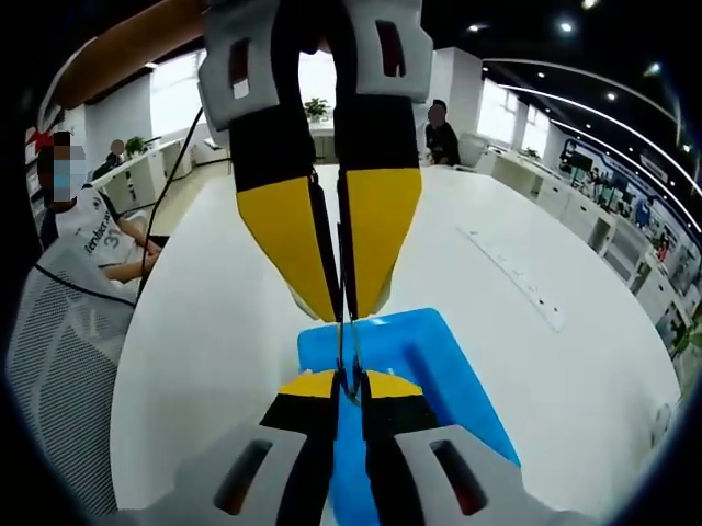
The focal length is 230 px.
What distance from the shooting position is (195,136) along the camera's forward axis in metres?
3.04

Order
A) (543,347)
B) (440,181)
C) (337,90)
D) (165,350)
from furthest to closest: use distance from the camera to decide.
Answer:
(440,181), (543,347), (165,350), (337,90)

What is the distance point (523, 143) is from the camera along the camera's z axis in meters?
3.85

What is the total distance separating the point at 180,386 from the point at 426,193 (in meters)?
0.64

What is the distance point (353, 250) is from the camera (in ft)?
0.21

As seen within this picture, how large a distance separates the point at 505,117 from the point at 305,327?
228.03 inches

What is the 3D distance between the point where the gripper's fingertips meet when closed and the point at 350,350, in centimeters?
6.5

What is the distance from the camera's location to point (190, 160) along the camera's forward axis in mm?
3155

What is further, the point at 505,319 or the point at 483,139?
the point at 483,139

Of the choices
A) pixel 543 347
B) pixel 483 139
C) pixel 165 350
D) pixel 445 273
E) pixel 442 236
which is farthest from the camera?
pixel 483 139

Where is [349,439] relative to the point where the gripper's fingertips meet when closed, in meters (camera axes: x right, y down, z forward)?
(-0.007, 0.073, 0.020)

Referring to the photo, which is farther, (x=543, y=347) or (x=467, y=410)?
(x=543, y=347)

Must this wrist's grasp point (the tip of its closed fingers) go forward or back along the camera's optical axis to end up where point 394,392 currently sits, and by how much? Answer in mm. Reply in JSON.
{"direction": "back", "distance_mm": 43}

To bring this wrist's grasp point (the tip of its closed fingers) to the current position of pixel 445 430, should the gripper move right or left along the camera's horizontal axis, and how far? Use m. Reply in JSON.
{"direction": "right", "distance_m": 0.025}

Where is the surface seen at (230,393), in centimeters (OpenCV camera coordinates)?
(-10.9, 11.4, 16.5)

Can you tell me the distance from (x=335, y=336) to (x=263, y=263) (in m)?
0.18

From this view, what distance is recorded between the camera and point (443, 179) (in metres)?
0.72

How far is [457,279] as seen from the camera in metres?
0.31

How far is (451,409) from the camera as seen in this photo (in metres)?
0.16

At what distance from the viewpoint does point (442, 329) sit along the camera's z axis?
0.587 feet

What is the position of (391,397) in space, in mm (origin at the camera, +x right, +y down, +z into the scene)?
(15, 50, 79)

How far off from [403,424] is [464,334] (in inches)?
8.16

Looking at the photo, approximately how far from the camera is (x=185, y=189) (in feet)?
8.55

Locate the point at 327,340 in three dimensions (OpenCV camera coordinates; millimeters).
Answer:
(-20, 56, 174)

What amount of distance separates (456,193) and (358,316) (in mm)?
659

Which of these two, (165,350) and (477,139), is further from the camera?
(477,139)

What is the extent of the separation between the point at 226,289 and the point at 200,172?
4.28 meters
